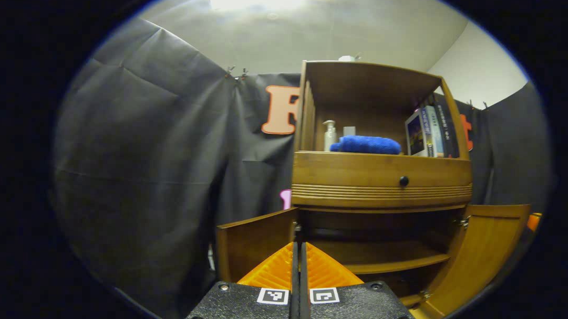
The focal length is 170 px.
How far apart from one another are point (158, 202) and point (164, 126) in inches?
11.49

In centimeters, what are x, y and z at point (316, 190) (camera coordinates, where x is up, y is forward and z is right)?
(-8.0, 36.8, 7.2)

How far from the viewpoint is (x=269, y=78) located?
92.4 centimetres

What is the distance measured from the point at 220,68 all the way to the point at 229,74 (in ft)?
0.285

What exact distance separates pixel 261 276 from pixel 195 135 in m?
0.651

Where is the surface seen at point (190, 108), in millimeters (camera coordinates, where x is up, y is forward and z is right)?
(241, 594, -392)

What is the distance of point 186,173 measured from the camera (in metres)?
0.539

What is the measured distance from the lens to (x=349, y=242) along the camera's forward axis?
0.585 metres

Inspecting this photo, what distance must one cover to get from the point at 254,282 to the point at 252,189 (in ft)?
2.216

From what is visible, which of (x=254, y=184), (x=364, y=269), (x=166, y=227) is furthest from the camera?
(x=254, y=184)

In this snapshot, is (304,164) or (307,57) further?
(307,57)

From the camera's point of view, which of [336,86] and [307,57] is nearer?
[336,86]

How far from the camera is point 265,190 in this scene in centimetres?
74.5

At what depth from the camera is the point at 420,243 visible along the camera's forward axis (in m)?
0.435

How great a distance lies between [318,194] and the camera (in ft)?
1.192

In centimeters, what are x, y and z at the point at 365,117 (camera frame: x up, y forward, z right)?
(23.4, 71.6, 38.7)

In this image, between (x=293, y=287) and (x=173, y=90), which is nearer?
(x=293, y=287)

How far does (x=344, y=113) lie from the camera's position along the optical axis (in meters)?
0.756

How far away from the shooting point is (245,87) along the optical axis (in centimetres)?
93.1

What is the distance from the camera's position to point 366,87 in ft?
1.924

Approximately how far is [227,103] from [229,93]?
0.093 m

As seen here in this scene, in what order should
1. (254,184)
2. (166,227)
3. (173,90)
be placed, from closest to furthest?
(166,227) < (173,90) < (254,184)

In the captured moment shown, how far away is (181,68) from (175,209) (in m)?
0.653
